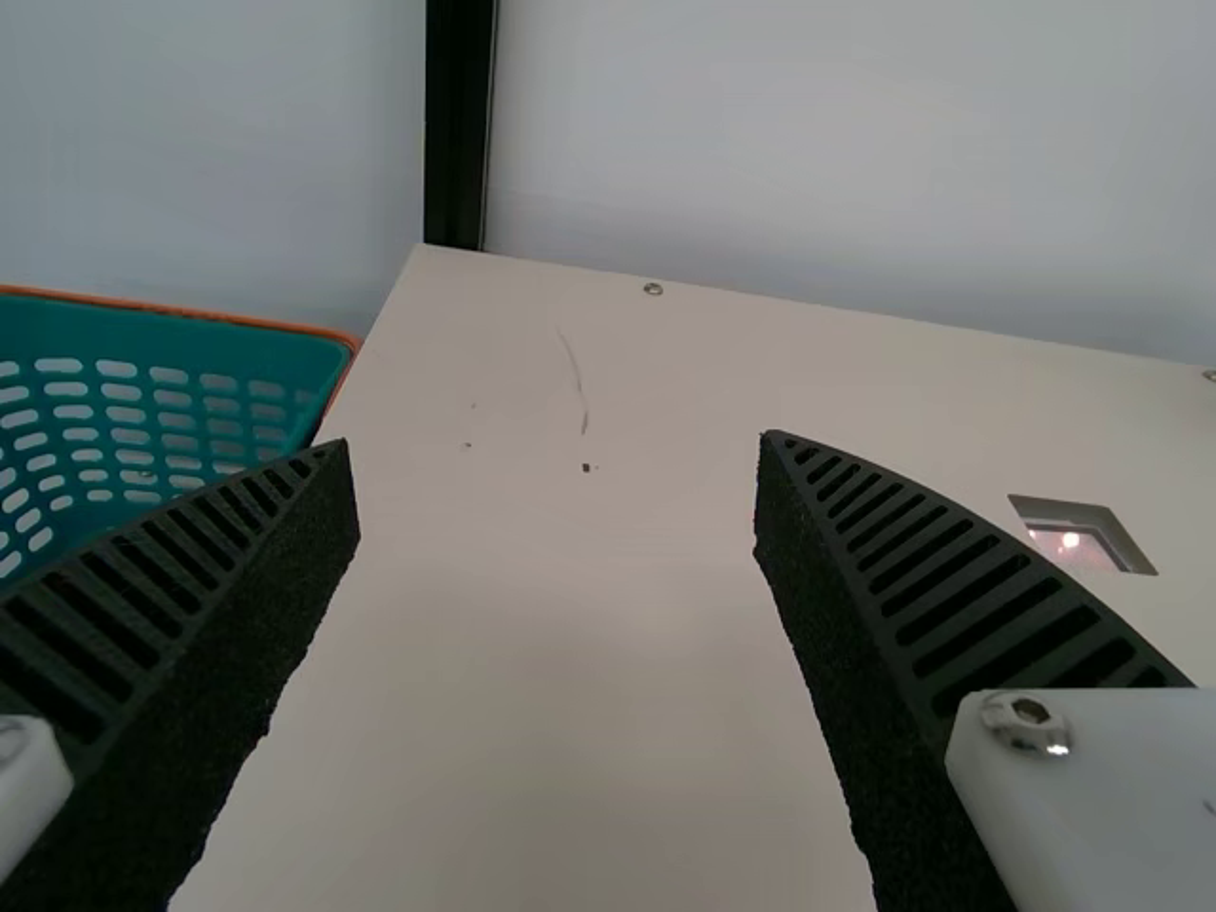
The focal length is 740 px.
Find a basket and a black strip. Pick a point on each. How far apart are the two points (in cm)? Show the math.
Basket: pixel (133, 403), depth ≈ 52.2 cm
Black strip: pixel (445, 200), depth ≈ 51.2 cm
Offset in the image plane ≈ 26.5 cm
Depth offset = 52.2 - 51.2 = 1.0 cm
Total distance = √(offset in the image plane² + depth offset²) = √(26.5² + 1.0²) = 26.5 cm
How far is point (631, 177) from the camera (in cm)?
53.6
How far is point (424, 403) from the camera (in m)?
0.38
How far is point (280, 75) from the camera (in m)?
0.50
